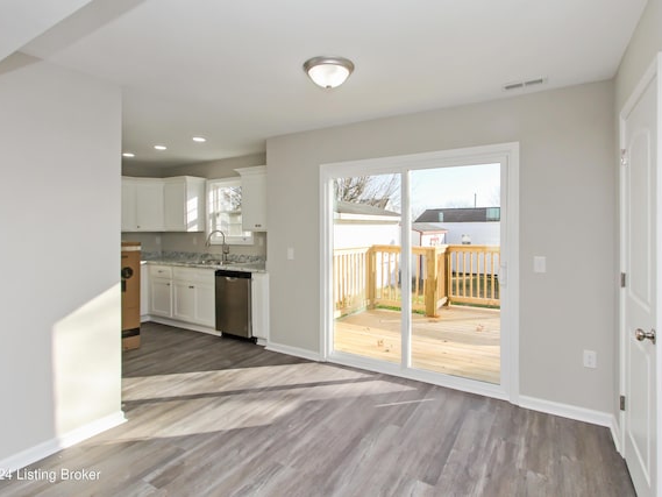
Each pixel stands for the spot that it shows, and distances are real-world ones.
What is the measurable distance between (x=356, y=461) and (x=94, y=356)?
191 centimetres

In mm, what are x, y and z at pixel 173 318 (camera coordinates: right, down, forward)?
(-2269, 1012, 5550)

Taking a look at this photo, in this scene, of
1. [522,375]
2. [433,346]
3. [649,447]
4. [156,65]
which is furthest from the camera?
[433,346]

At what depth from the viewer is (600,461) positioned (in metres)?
2.25

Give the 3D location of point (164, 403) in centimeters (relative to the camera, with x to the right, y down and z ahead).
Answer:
(-135, 126, 313)

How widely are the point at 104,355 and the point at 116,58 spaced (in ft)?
6.55

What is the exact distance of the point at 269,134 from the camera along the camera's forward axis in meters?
4.31

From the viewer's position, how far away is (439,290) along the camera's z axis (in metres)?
3.56

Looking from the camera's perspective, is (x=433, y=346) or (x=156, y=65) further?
(x=433, y=346)

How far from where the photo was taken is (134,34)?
2.14 m

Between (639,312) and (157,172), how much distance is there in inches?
268

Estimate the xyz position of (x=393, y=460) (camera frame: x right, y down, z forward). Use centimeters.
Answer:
(39, 131, 232)

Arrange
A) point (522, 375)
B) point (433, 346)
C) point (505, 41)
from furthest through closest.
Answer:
point (433, 346) > point (522, 375) > point (505, 41)

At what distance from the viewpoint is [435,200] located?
3473mm

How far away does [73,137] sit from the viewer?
253 cm

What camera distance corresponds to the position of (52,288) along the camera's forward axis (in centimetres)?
245

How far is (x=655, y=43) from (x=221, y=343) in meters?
4.69

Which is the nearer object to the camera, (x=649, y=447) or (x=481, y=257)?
(x=649, y=447)

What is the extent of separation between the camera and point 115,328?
9.17ft

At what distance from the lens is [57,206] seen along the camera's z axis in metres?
2.46

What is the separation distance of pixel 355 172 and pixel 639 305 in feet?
8.53

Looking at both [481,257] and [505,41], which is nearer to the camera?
[505,41]

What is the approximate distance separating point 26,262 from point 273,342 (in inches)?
105
